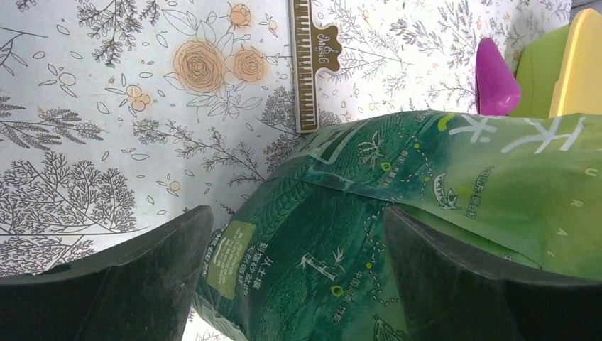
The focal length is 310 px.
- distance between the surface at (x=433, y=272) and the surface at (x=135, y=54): 224 millimetres
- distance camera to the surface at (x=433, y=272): 95 millimetres
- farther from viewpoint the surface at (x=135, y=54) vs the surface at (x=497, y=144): The surface at (x=135, y=54)
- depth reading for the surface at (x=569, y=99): 424 millimetres
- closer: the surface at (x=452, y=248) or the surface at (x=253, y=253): The surface at (x=452, y=248)
